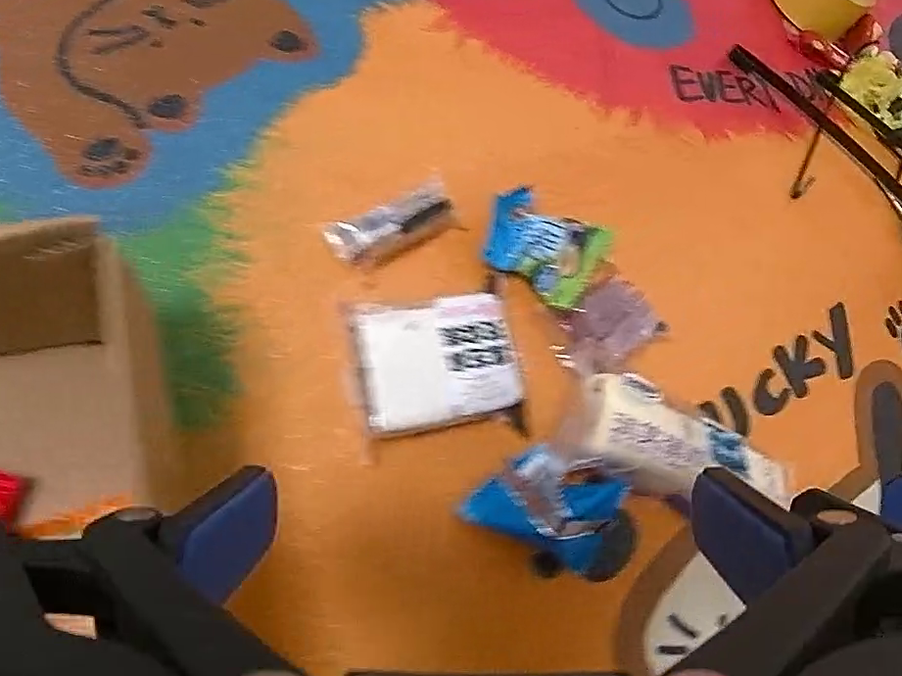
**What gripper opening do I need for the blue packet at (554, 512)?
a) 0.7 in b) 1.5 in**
b

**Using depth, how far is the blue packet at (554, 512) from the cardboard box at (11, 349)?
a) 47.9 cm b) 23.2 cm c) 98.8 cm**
b

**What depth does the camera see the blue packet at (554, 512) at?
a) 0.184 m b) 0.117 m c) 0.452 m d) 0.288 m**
d

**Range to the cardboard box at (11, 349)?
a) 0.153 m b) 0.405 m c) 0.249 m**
c

